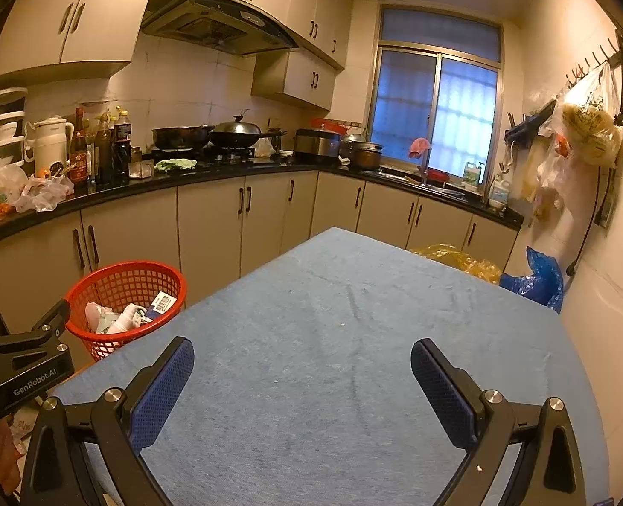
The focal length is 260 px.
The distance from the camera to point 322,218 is 190.5 cm.
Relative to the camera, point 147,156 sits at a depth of 101.6 cm.
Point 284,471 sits 15.4 cm from the camera.
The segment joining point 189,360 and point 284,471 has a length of 14.5 cm.
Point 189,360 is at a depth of 9.5 cm.
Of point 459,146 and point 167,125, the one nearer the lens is point 167,125.
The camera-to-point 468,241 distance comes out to 144.0 cm.
